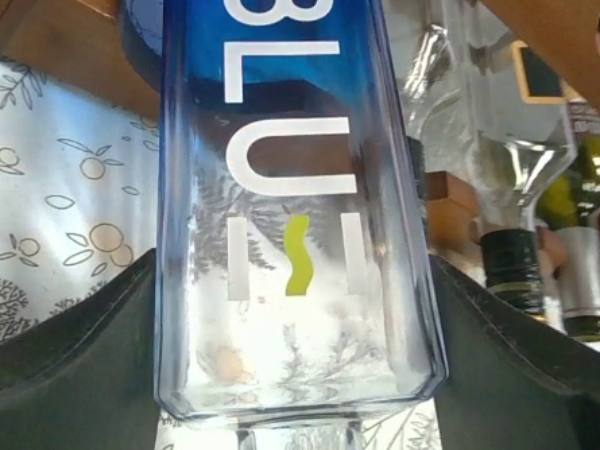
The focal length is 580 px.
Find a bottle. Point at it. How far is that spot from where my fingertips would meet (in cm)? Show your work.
Where the fingertips would meet: pixel (303, 265), depth ≈ 14.9 cm
Bottle: pixel (298, 341), depth ≈ 11.4 cm
Ahead = object depth - fingertip depth = 11.4 - 14.9 = -3.5 cm
Right of the fingertips ≈ 0.0 cm
Down from the fingertips ≈ 1.1 cm
Total distance = √(ahead² + right² + down²) = √((-3.5)² + 0.0² + 1.1²) = 3.7 cm
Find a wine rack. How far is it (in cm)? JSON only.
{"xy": [45, 7], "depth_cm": 16.1}
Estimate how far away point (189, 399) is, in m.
0.108
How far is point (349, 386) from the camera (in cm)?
11.1
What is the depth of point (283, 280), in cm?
11.9
